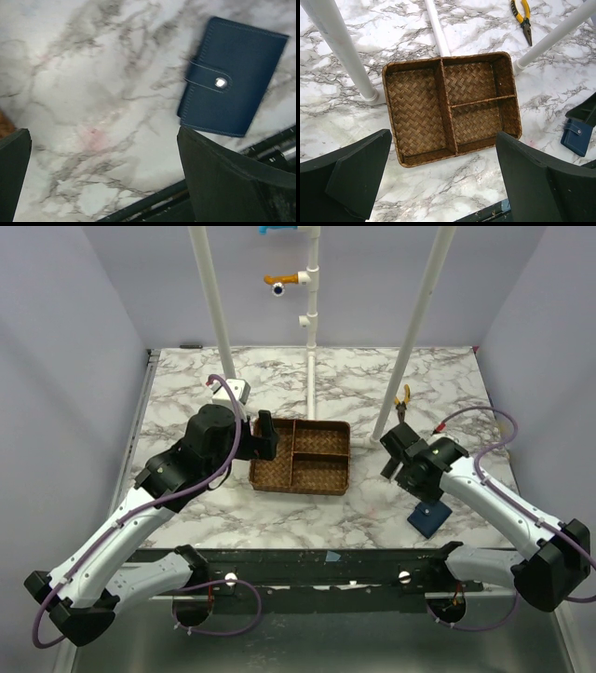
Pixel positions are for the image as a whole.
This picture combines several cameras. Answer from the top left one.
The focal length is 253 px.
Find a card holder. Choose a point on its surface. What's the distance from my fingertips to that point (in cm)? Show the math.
Where the fingertips would meet: pixel (103, 134), depth ≈ 14.9 cm
Card holder: pixel (233, 77), depth ≈ 23.0 cm
Forward = object depth - fingertip depth = 23.0 - 14.9 = 8.1 cm
Right of the fingertips ≈ 11.7 cm
Down from the fingertips ≈ -4.1 cm
Distance = √(forward² + right² + down²) = √(8.1² + 11.7² + (-4.1)²) = 14.8 cm
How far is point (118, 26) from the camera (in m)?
0.243
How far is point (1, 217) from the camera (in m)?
0.109
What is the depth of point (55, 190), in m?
0.312
